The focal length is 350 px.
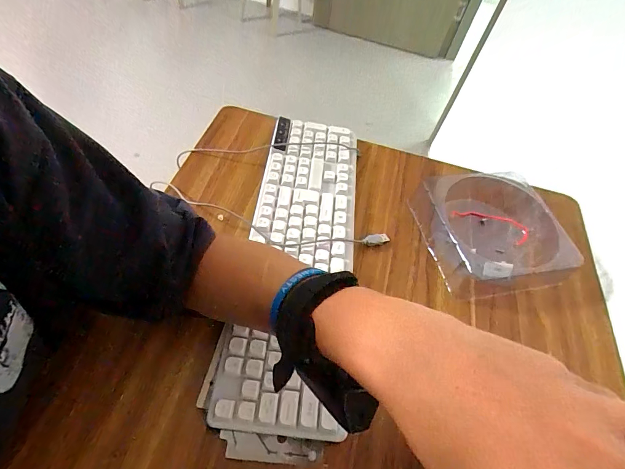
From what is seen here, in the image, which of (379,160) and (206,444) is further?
(379,160)

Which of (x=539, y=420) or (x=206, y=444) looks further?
(x=206, y=444)

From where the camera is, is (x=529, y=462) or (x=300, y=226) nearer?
(x=529, y=462)

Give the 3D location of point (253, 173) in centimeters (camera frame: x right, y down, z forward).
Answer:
(-9.2, -9.3, 53.8)

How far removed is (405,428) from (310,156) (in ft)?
1.304

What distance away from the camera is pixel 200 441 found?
31.2 centimetres

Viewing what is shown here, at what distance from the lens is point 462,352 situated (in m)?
0.171

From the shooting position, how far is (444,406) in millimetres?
161

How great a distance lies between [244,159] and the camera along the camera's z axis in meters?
0.520

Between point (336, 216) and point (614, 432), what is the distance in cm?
33.1

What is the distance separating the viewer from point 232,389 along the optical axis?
323 millimetres

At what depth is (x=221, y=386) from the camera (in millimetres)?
324

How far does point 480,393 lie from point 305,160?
0.393 meters

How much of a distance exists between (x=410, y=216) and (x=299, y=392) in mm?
287

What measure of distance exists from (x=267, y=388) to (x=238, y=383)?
2.8 centimetres

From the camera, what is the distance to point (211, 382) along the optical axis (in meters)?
0.327

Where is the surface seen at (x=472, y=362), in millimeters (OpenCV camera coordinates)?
(77, 62, 168)

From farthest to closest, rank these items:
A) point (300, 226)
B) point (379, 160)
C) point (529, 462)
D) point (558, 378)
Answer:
point (379, 160) > point (300, 226) > point (558, 378) > point (529, 462)

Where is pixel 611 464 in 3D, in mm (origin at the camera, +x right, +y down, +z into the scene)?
(126, 97, 147)

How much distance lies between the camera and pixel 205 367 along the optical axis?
0.332 m

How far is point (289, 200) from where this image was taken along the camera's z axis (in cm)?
46.0

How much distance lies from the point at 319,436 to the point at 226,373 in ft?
0.333

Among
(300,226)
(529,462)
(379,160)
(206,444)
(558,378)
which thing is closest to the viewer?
(529,462)
